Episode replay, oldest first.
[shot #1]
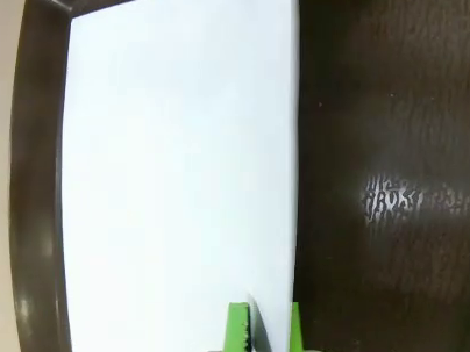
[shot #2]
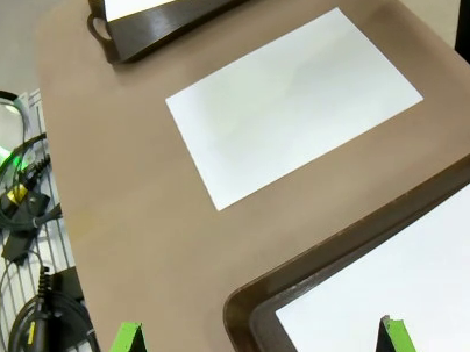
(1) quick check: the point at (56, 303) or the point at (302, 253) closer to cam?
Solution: The point at (302, 253) is the nearer one.
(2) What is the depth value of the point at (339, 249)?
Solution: The depth is 425 millimeters.
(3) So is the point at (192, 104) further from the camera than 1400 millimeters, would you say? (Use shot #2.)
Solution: Nope.
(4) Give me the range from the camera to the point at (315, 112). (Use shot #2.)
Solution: Around 531 millimeters.
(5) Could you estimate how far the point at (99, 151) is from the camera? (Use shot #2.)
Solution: About 612 millimeters from the camera.
